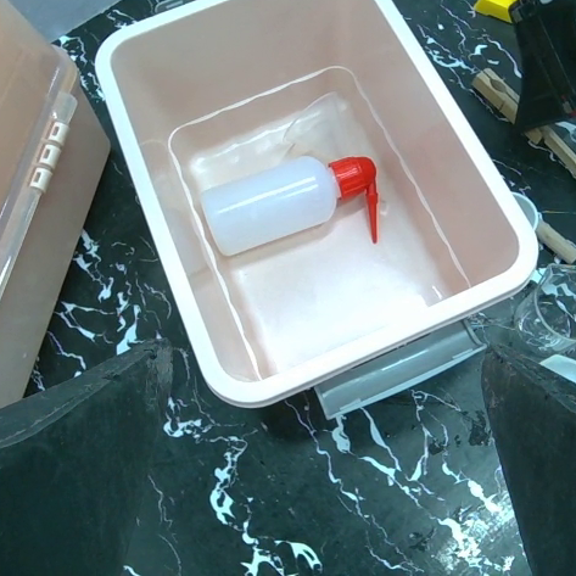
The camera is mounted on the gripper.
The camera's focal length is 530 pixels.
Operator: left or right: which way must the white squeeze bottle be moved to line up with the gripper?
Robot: right
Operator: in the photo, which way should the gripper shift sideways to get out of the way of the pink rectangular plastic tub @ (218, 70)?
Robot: right
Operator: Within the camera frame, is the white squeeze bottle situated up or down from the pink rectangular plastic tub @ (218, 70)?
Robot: down
